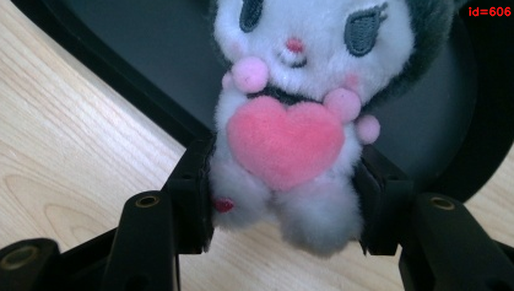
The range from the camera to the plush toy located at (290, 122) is 60 mm.
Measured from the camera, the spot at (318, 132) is 59 mm away.
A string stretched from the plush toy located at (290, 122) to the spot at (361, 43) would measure 22 mm.
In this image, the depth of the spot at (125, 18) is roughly 154 mm.
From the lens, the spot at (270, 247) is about 163 mm away.
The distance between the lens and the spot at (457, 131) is 154 mm.
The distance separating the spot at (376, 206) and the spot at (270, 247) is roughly 106 mm.
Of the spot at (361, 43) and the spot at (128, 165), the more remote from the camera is the spot at (128, 165).
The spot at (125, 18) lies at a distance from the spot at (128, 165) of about 86 mm.
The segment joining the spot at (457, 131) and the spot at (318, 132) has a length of 139 mm.
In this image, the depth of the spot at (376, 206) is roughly 70 mm.
